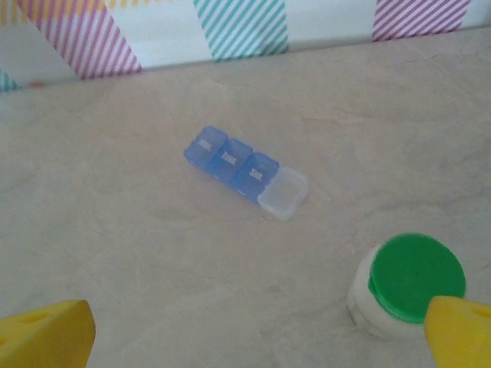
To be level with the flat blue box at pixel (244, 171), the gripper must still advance 198 millimeters.
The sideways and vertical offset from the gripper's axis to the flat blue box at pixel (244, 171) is 9 millimeters left and 40 millimeters down.
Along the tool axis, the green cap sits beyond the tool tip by 50 millimeters.
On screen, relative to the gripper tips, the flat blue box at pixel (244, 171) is higher.
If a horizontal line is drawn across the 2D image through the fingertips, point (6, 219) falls above it.
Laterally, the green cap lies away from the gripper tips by 69 millimeters right.
